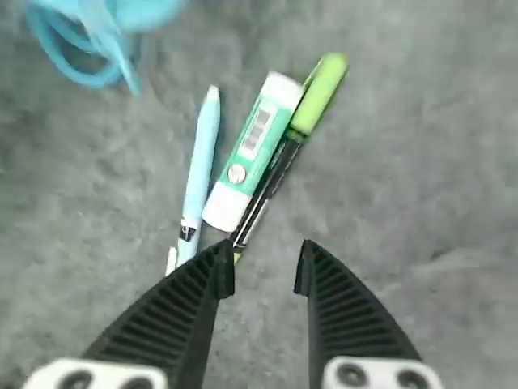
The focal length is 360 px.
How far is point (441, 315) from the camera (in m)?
0.220
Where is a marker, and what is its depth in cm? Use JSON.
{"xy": [281, 165], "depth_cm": 18.7}
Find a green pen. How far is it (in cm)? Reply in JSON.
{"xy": [320, 89], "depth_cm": 18.2}
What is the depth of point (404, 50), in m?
0.190
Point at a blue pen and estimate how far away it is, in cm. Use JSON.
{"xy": [196, 181], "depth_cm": 18.9}
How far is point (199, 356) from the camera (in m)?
0.095
